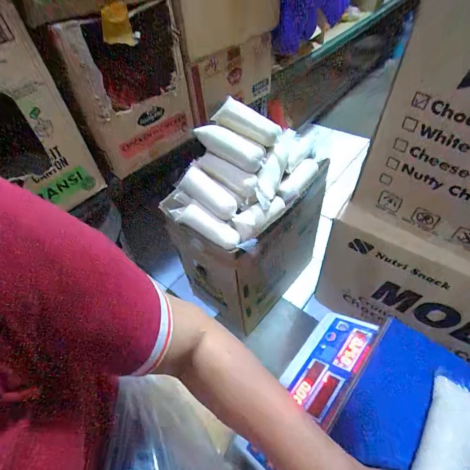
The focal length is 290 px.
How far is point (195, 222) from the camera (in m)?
0.576
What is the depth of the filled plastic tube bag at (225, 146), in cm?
57.0
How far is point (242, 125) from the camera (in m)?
0.564
